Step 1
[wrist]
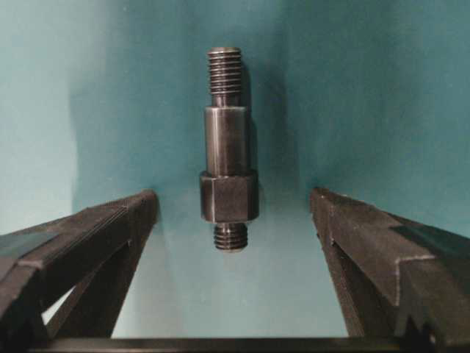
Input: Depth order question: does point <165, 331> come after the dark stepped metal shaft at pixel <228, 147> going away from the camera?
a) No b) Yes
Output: b)
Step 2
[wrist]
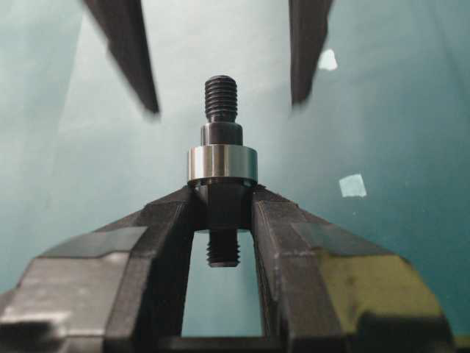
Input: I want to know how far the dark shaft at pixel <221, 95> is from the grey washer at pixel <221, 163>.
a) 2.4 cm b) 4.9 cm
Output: a)
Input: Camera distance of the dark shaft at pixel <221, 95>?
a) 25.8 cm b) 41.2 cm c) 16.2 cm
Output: c)
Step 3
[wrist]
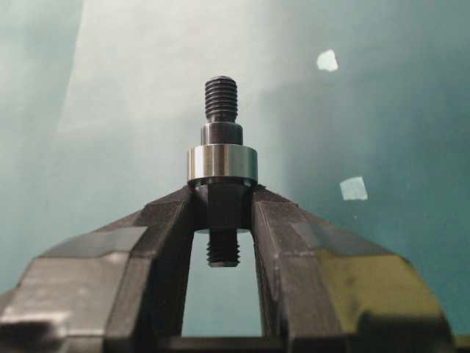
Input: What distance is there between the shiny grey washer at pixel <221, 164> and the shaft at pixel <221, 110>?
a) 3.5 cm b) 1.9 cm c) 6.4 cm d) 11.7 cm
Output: b)
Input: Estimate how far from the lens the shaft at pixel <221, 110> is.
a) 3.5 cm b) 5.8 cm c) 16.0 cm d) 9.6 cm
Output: c)
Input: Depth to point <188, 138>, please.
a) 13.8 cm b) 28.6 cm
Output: b)
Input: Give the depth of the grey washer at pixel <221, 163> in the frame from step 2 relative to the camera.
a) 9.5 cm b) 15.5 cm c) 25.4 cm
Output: b)
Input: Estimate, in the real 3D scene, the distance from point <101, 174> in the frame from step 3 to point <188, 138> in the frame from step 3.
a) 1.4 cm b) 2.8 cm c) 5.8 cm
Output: c)
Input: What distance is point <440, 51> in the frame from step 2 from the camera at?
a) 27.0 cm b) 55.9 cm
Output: a)
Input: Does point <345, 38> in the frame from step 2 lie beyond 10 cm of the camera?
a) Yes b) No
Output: a)
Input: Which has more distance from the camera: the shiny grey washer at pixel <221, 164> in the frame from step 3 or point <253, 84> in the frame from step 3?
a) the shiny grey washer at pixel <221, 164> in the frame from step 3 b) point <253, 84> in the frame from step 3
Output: b)
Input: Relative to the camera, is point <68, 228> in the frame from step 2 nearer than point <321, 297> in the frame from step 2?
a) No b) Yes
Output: a)
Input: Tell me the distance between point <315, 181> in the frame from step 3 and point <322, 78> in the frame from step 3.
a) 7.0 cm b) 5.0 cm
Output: a)
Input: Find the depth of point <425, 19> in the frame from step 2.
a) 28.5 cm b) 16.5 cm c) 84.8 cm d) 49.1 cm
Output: a)
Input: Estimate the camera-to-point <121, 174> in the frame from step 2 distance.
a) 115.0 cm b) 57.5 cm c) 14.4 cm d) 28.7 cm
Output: d)
